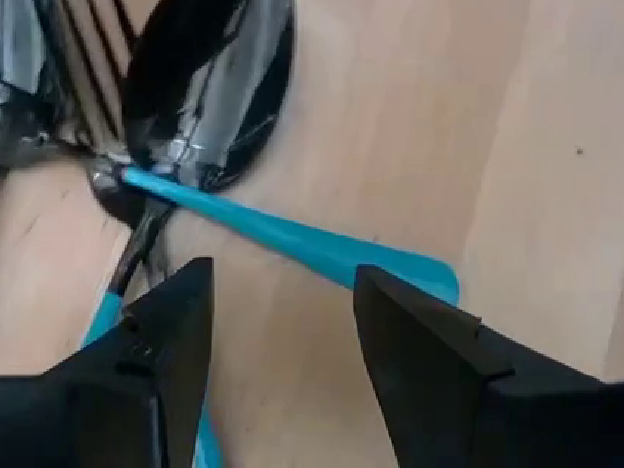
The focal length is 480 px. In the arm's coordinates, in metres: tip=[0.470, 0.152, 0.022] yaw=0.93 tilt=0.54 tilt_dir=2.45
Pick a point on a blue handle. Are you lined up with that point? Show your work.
Blue handle: at (289, 238)
Spot straight below the gripper: (286, 292)
Gap right in the picture ≈ 0.001 m
Gap up in the picture ≈ 0.013 m
Picture right, in the arm's axes = (cos(yaw), sin(yaw)) = (cos(0.93), sin(0.93)) = (0.598, 0.802)
Picture up, in the arm's axes = (-sin(yaw), cos(yaw)) = (-0.802, 0.598)
Move = gap right × picture right + gap up × picture up = 0.001 × (0.598, 0.802) + 0.013 × (-0.802, 0.598) = (-0.010, 0.009) m
New position = tip + move = (0.470, 0.152) + (-0.010, 0.009) = (0.460, 0.161) m
Length of the move = √((-0.010)² + 0.009²) = 0.013 m
Lined up (within 0.02 m)? 0.013 < 0.02, so yes
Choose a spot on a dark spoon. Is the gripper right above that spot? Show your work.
Dark spoon: at (210, 70)
Spot straight below the gripper: (286, 292)
Gap right in the picture ≈ -0.020 m
Gap up in the picture ≈ 0.050 m
Picture right, in the arm's axes = (cos(yaw), sin(yaw)) = (cos(0.93), sin(0.93)) = (0.598, 0.802)
Picture up, in the arm's axes = (-sin(yaw), cos(yaw)) = (-0.802, 0.598)
Move = gap right × picture right + gap up × picture up = -0.020 × (0.598, 0.802) + 0.050 × (-0.802, 0.598) = (-0.052, 0.014) m
New position = tip + move = (0.470, 0.152) + (-0.052, 0.014) = (0.418, 0.166) m
Length of the move = √((-0.052)² + 0.014²) = 0.054 m
Lined up (within 0.02 m)? 0.054 ≥ 0.02, so no
